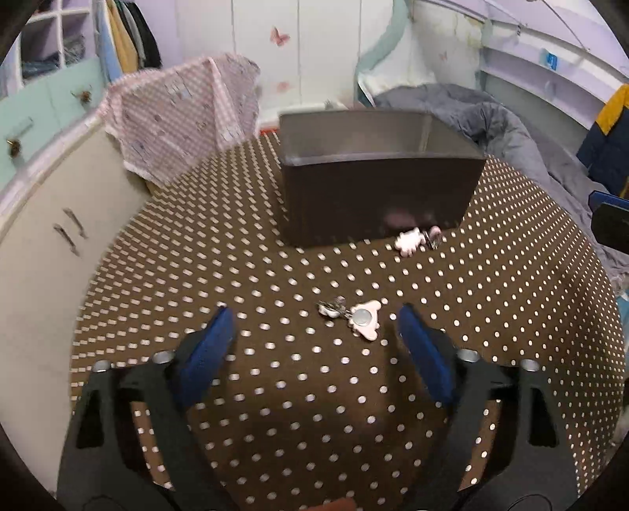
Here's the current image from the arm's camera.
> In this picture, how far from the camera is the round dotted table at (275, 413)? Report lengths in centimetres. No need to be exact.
10 cm
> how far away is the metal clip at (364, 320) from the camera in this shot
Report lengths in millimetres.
126 mm
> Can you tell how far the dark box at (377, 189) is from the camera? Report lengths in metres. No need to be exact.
0.14 m
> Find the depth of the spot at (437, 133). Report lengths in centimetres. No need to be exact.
18 cm
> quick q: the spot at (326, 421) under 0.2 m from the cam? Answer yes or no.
Yes
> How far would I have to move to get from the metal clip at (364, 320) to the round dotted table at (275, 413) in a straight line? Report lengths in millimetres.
68 mm
